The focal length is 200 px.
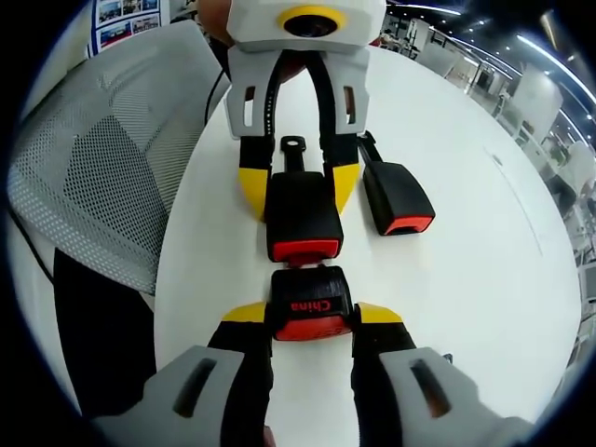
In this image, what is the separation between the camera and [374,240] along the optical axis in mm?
163

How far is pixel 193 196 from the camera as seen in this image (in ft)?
0.562

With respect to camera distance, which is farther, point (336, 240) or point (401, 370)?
point (336, 240)

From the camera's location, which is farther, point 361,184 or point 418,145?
point 418,145

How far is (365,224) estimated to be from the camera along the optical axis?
0.170m

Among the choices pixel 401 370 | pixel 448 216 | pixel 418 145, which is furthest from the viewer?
pixel 418 145

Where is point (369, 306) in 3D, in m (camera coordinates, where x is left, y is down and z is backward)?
(-0.037, 0.047, -0.099)

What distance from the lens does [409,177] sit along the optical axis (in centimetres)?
16.4

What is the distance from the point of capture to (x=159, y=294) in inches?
4.68

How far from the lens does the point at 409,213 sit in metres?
0.141

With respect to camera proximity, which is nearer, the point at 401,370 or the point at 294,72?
the point at 401,370

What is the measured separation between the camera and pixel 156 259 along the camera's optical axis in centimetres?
13.8

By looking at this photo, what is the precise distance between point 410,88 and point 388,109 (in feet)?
0.661

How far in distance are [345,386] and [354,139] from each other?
0.175 m

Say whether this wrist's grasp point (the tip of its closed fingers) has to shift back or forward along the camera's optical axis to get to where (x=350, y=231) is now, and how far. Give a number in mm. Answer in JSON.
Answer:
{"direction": "forward", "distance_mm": 40}

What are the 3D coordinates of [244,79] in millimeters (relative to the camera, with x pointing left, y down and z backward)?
(36, -88, -93)

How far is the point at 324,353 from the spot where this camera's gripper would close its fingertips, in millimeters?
32

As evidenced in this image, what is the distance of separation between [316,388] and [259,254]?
10.9cm

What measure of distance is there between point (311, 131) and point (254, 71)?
0.493 feet

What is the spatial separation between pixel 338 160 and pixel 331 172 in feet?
0.035

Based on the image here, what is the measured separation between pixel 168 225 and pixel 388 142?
28.1 cm

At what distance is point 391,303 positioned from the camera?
5.29 inches

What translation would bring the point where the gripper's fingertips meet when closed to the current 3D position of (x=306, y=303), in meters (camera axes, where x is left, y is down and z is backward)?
(0.002, -0.014, 0.015)

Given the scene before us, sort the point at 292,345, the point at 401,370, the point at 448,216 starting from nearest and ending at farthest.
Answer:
the point at 401,370, the point at 292,345, the point at 448,216

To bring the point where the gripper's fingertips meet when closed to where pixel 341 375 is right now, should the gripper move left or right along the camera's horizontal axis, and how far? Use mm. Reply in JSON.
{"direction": "right", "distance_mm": 23}

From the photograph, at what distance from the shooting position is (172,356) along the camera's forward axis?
0.096m

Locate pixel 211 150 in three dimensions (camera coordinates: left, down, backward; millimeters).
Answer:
(109, -87, -207)
